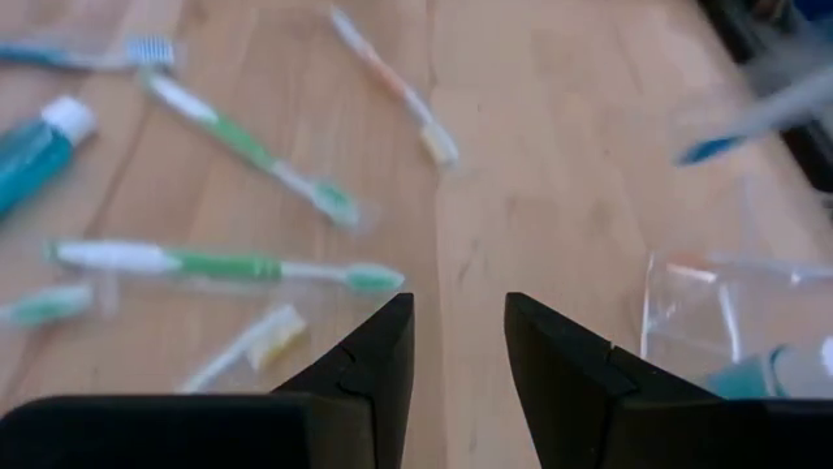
gap fingertips the toothbrush near 328,197 = 159 mm
